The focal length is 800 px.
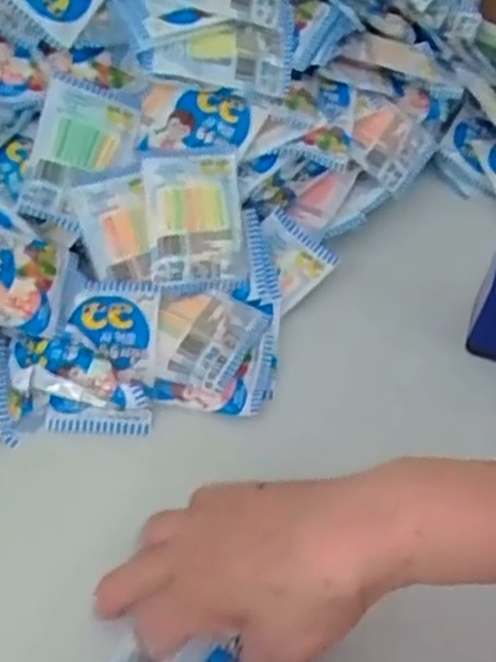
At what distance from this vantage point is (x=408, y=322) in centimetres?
61.4

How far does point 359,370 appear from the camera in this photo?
0.623 m

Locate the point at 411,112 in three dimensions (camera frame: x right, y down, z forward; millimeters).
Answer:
(128, -171, 653)

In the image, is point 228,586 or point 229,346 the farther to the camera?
point 229,346

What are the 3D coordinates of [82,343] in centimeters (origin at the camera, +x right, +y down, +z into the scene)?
(-10.5, 0.8, 50.2)

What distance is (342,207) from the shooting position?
62.4cm

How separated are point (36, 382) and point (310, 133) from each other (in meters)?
0.264

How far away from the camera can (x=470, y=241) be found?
2.186ft

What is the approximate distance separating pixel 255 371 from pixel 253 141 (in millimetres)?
177

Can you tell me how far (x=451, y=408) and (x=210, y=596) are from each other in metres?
0.365

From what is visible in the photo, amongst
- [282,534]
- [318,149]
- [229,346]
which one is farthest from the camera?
[318,149]

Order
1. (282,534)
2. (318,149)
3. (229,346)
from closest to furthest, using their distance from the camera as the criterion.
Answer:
(282,534)
(229,346)
(318,149)

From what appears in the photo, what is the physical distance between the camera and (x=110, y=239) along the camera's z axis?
0.542 metres

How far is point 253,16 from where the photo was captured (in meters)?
0.571

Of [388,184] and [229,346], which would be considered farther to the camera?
[388,184]

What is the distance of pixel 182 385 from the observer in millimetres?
513

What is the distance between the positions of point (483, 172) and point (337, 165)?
5.81 inches

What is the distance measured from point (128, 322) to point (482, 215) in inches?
12.60

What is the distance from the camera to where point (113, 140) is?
1.838 feet

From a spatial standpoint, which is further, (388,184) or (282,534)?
(388,184)

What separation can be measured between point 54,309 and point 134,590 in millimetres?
207

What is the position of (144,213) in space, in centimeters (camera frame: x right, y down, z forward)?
(-7.1, -8.0, 54.7)

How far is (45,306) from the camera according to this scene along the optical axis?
0.503 meters
